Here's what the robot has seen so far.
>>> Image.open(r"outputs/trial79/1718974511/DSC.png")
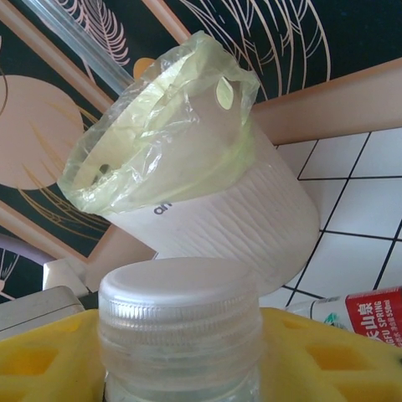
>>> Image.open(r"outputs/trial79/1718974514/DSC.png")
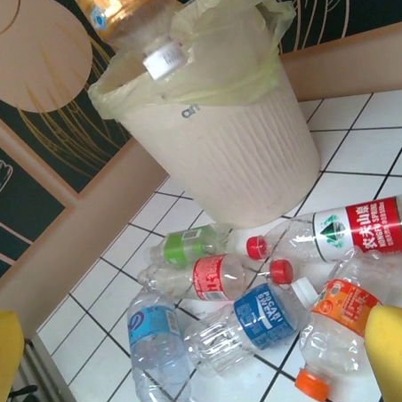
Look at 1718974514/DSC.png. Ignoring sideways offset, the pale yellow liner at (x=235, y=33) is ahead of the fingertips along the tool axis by 35.1 cm.
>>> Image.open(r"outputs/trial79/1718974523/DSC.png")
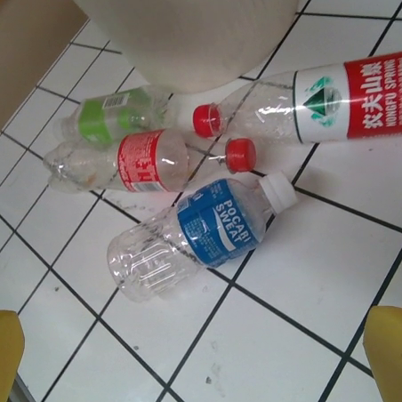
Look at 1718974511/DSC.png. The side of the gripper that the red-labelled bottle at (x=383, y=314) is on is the right.
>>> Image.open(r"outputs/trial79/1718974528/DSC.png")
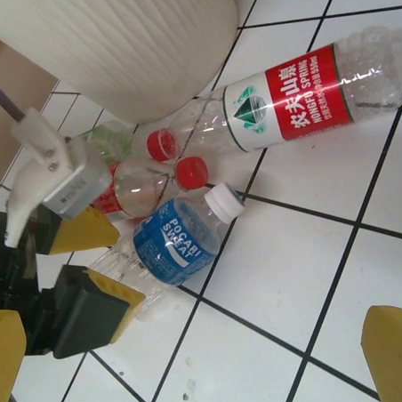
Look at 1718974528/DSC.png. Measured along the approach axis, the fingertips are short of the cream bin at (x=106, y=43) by 29.5 cm.
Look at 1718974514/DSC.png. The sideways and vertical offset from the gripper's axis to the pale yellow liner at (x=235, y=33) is 5.1 cm to the right and 6.3 cm up.
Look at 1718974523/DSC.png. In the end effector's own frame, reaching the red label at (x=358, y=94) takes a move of 12.4 cm to the right, 2.6 cm up and 19.6 cm forward.
